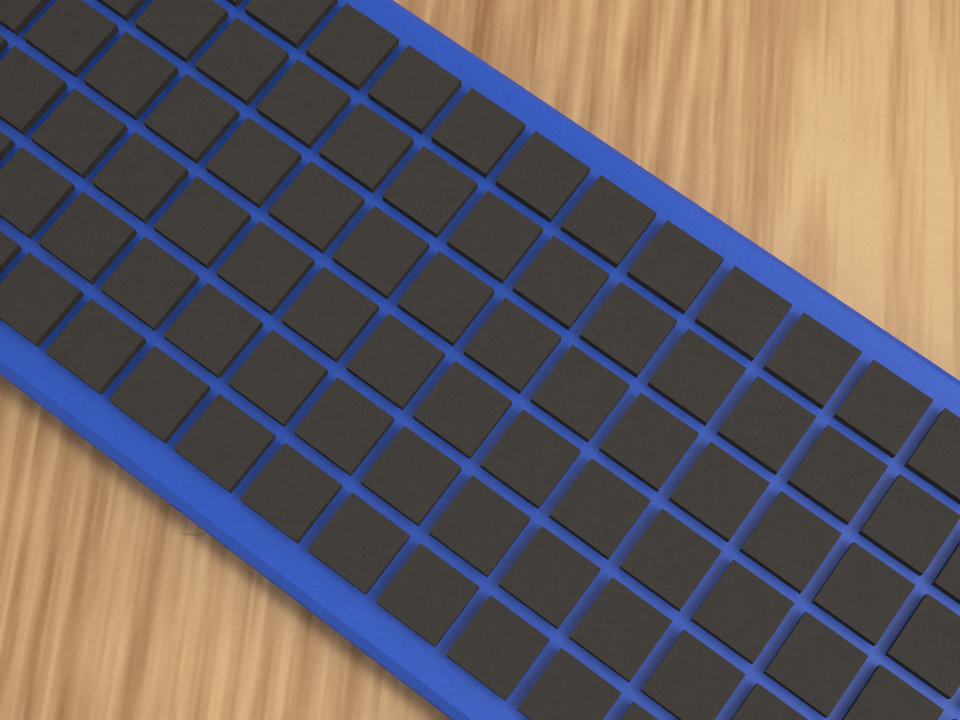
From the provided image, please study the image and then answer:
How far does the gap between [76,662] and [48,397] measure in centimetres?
6.0

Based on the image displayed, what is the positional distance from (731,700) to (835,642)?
2.6 centimetres

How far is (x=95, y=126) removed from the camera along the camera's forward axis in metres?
0.376

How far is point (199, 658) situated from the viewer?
1.169 feet

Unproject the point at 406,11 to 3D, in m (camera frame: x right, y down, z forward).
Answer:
(-0.018, -0.086, 0.390)

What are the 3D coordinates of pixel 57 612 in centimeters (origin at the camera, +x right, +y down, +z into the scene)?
(-9.6, 5.7, 35.9)

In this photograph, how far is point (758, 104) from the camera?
39.7 centimetres

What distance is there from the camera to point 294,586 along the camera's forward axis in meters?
0.348

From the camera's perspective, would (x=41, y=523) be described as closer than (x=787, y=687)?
No

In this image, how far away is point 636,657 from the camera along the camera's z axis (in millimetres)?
340

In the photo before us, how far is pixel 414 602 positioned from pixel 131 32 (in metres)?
0.156

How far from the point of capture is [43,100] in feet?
1.241

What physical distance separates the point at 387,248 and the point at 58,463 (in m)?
0.092

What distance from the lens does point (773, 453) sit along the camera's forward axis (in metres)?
0.353

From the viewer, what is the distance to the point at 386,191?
37.2 centimetres

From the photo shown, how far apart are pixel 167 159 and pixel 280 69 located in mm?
36

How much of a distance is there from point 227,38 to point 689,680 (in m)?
0.186

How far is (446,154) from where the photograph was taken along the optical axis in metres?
0.378

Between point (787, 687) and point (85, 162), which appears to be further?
point (85, 162)

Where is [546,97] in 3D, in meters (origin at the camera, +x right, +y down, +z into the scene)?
(0.017, -0.066, 0.398)
